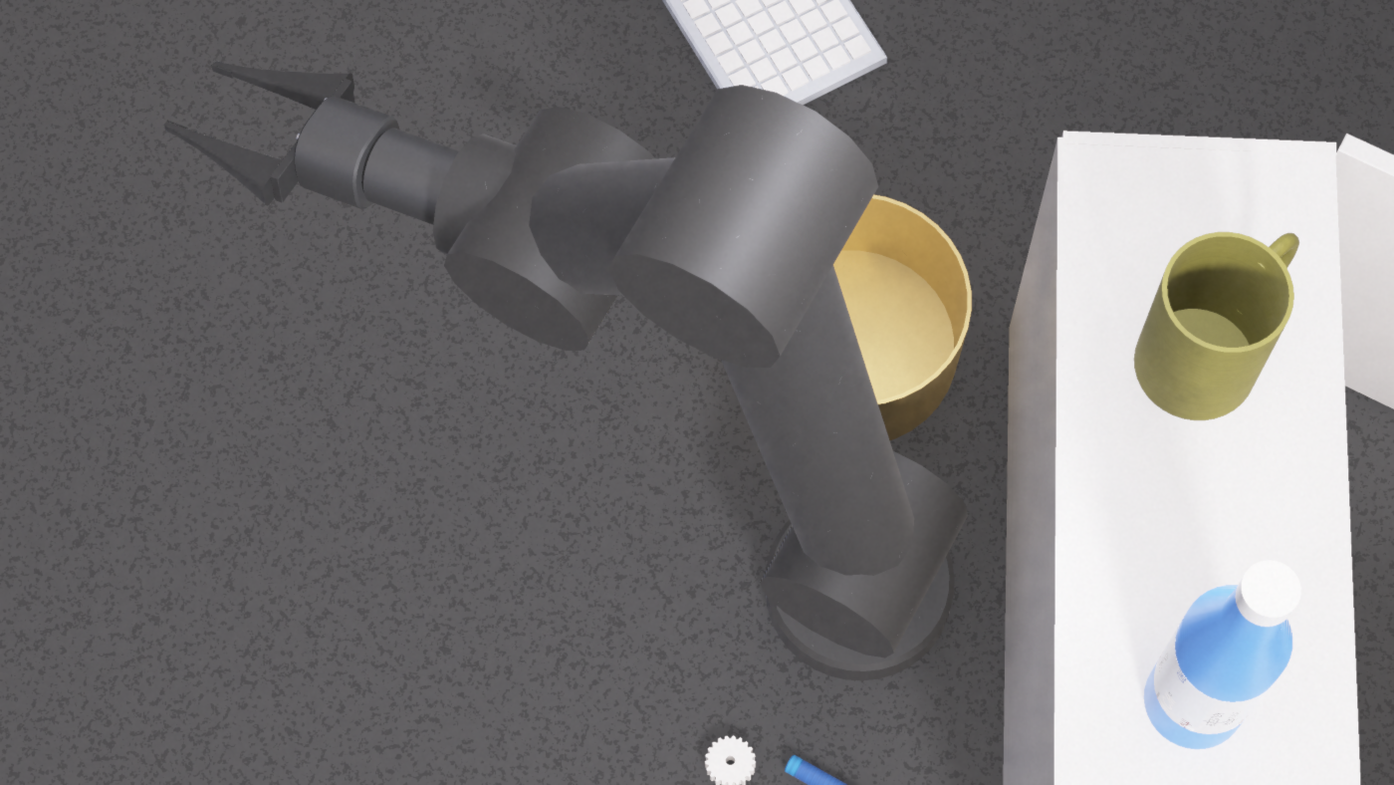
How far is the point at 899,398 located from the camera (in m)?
1.78

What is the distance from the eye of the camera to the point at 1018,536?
68.71 inches

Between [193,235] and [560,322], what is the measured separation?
0.53 meters

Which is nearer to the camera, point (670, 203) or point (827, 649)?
point (670, 203)

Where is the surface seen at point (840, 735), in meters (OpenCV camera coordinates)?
(0.104, 0.249, 1.786)

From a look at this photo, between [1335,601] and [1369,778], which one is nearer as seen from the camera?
[1335,601]

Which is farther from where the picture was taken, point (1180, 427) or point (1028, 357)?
point (1028, 357)

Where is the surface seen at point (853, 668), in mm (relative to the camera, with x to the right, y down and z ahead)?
(113, 199, 1771)

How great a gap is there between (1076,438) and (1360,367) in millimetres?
407

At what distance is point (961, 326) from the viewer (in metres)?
1.84

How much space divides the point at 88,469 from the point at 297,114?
0.33m

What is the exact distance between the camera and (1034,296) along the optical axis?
171.0cm

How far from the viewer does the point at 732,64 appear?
6.452ft

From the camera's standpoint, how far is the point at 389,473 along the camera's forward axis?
186.6 centimetres

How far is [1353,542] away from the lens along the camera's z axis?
1831 mm

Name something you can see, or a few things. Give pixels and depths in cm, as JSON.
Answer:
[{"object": "bottle", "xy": [1224, 657], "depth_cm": 130.6}, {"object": "mug", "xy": [1219, 311], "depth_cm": 154.3}]

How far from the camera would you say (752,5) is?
198.6cm

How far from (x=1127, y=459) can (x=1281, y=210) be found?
20.0 centimetres
